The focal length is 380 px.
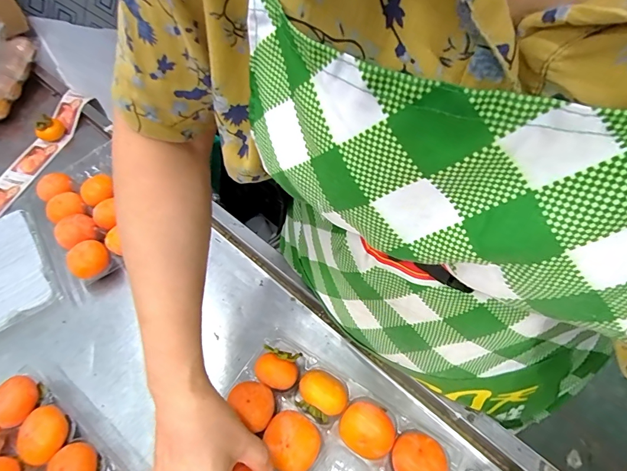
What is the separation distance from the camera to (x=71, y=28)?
37.67 inches

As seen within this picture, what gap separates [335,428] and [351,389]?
41 mm

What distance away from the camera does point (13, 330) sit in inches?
17.74

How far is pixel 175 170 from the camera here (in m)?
0.297

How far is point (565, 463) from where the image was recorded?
1.081 m

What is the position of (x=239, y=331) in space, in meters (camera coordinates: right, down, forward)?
(-0.092, 0.117, 0.462)

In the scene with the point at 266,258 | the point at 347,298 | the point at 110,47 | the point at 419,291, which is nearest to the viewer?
the point at 419,291

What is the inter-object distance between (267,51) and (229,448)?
0.274 meters

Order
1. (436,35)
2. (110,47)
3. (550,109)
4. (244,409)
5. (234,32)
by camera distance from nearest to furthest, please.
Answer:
1. (550,109)
2. (436,35)
3. (234,32)
4. (244,409)
5. (110,47)

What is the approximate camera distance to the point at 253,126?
23.4 centimetres

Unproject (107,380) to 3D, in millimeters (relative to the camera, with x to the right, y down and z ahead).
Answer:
(-241, 169, 428)

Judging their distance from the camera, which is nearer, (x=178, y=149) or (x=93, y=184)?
(x=178, y=149)

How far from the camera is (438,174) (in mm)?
163

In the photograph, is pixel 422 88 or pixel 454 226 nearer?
pixel 422 88

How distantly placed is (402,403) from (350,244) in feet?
0.756

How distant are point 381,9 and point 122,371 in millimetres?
450

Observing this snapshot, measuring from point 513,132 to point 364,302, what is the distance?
0.196 metres

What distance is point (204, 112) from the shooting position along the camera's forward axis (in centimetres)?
27.5

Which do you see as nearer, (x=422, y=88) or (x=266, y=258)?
(x=422, y=88)

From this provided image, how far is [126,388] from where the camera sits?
1.392 ft

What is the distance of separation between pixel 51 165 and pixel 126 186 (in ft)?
1.593

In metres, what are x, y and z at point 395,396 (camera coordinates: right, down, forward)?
(0.088, 0.174, 0.416)

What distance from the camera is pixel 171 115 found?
26.7 centimetres
